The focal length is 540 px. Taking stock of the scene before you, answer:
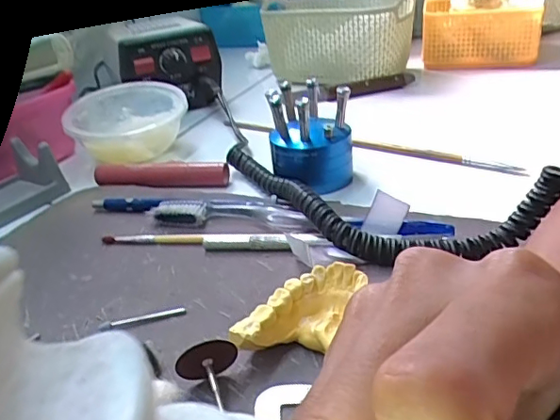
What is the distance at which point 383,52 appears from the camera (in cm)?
56.8

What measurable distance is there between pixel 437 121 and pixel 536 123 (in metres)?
0.126

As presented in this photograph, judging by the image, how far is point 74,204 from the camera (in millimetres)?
404

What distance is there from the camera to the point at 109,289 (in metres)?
0.300

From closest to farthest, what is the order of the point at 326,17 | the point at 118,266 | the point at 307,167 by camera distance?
the point at 118,266, the point at 307,167, the point at 326,17

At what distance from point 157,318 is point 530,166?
56.6 centimetres

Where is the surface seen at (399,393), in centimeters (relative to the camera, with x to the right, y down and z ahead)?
(1.9, 2.9, 8.7)

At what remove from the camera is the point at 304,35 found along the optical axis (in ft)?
1.926

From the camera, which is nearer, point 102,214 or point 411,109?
point 102,214

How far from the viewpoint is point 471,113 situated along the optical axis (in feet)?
1.911

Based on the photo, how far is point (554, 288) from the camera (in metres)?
0.110

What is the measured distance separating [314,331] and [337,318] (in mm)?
12

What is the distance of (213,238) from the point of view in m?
0.324

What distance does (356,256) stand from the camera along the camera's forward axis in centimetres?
29.5

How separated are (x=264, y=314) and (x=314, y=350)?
0.090 ft

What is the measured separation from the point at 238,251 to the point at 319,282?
0.269 feet

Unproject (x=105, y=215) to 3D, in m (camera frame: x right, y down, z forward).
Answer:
(-0.122, 0.004, 0.378)

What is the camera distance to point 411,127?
60.2 centimetres

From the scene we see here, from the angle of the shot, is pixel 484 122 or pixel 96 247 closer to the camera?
pixel 96 247

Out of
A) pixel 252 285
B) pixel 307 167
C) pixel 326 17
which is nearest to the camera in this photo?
pixel 252 285

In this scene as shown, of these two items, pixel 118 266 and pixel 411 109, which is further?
pixel 411 109

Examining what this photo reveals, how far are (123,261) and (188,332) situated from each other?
84 millimetres

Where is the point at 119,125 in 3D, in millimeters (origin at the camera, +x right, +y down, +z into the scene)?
(-129, -68, 435)
